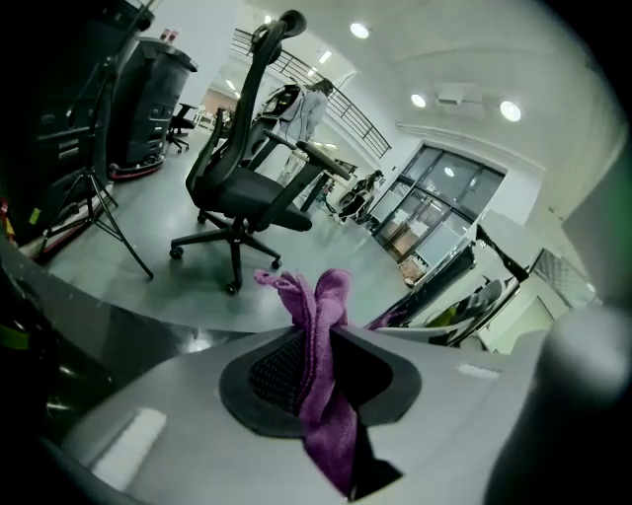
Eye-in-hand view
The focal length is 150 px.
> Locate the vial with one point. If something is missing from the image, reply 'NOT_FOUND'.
NOT_FOUND
> Where in the image can you see an office chair? If something is missing from the image, reply 'NOT_FOUND'.
(247, 187)
> depth from camera for the spot at (213, 285)
Report lengths in metres. Tell me briefly.
It's about 0.648 m away.
> At which pixel can you see the purple cloth, and how far away, in metres? If something is missing from the image, reply 'NOT_FOUND'.
(331, 295), 0.113 m
